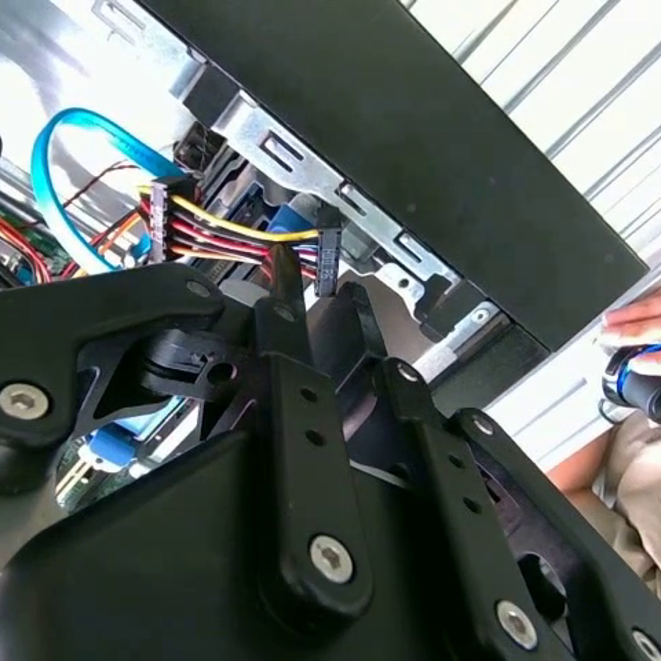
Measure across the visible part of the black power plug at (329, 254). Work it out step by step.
Real size ~ 2.5 cm
Edge pixels: (329, 205), (329, 296)
Size in the image = 296 - 205 = 91 px
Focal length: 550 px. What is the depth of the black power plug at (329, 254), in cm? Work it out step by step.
Depth = focal length * real size / size in the image = 550 * 2.5 / 91 = 15.1 cm
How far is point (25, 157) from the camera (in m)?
0.301
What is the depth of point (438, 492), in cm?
8.5
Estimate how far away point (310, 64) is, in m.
0.123
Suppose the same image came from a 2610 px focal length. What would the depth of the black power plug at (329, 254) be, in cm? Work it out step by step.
Depth = focal length * real size / size in the image = 2610 * 2.5 / 91 = 71.7 cm
